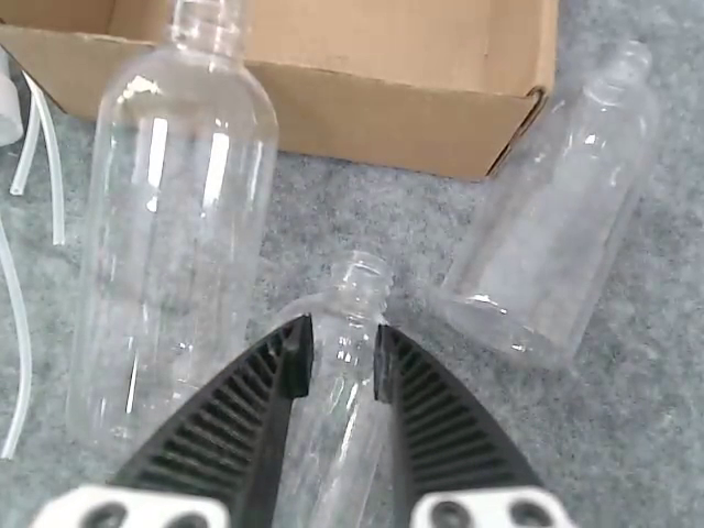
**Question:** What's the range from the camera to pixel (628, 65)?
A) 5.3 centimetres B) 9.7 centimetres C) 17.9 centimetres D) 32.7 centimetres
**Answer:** C) 17.9 centimetres

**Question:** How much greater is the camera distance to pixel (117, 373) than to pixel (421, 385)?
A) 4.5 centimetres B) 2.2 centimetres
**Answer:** A) 4.5 centimetres

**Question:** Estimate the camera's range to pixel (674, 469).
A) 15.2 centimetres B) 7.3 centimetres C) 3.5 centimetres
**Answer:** A) 15.2 centimetres

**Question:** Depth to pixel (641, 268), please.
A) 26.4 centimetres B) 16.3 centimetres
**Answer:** B) 16.3 centimetres

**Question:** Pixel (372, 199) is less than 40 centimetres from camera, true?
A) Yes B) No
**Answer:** A) Yes

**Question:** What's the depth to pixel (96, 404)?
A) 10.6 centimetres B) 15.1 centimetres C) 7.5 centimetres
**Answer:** B) 15.1 centimetres

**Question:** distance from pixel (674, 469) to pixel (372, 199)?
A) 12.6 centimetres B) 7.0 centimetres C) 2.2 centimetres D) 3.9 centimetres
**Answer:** A) 12.6 centimetres

